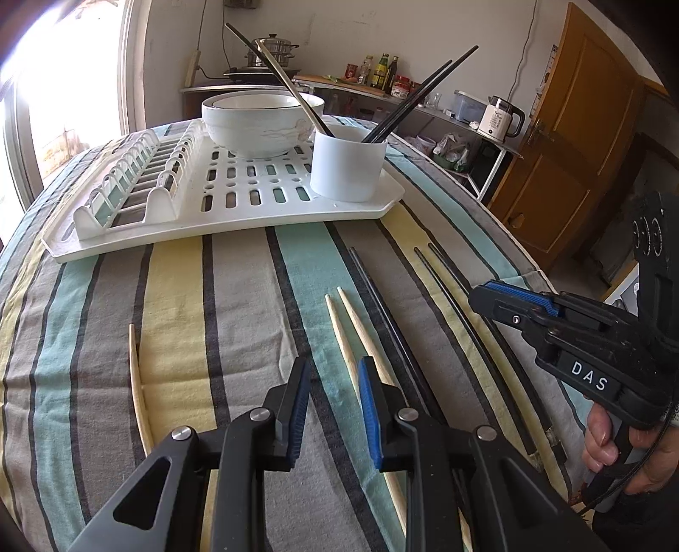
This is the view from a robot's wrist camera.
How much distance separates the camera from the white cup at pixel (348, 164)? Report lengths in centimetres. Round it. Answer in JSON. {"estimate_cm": 20}
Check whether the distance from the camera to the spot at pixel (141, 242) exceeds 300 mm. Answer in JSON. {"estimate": false}
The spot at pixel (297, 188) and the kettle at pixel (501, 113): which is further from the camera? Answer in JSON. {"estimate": "kettle at pixel (501, 113)"}
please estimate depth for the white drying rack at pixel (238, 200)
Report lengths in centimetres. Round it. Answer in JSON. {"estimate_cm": 21}
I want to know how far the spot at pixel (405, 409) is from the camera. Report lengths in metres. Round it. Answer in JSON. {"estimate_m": 0.08}
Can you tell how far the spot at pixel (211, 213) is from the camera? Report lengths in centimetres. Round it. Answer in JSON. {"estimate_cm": 19}
